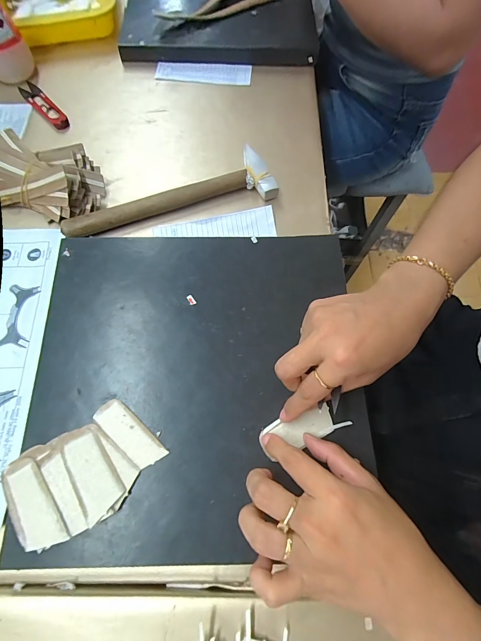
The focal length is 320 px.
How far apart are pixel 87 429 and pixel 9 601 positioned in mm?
141

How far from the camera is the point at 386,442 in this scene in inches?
13.86

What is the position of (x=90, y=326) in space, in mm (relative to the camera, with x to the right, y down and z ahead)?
(-147, 6, 314)

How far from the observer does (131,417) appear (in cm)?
28.3

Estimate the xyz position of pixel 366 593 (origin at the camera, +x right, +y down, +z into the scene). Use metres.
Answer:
(0.079, 0.171, 0.201)

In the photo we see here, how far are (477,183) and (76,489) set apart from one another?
0.425 meters

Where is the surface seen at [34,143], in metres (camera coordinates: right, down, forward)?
(-0.278, -0.239, 0.432)

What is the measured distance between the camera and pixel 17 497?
252mm

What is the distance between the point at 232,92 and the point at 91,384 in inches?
17.83

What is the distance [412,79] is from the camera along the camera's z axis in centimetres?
51.6

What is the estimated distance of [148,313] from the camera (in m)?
0.320

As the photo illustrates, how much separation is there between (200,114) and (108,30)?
9.07 inches

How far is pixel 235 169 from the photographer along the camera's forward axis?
0.405 metres

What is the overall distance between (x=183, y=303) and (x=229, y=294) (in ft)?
0.155

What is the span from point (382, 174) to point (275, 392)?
0.581 m

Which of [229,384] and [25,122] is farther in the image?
[25,122]

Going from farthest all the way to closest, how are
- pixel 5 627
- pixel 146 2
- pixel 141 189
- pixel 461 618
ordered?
pixel 146 2 > pixel 141 189 > pixel 5 627 > pixel 461 618

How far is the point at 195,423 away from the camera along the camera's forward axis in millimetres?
285

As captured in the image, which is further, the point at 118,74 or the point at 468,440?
the point at 118,74

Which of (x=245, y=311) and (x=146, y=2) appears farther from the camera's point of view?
(x=146, y=2)

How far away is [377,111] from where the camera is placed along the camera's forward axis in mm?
562

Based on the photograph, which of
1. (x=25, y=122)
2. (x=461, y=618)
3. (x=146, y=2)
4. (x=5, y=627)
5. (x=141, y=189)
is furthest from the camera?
(x=146, y=2)

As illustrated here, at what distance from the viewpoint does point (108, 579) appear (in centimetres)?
26.4
